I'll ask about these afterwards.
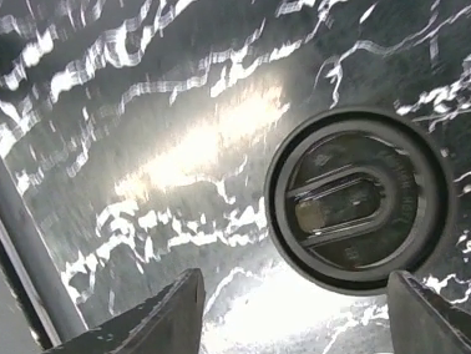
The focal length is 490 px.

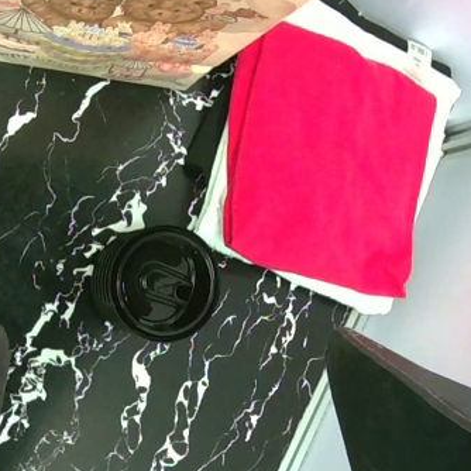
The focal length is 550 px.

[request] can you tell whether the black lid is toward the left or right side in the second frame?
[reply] left
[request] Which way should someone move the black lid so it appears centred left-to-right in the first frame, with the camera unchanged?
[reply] left
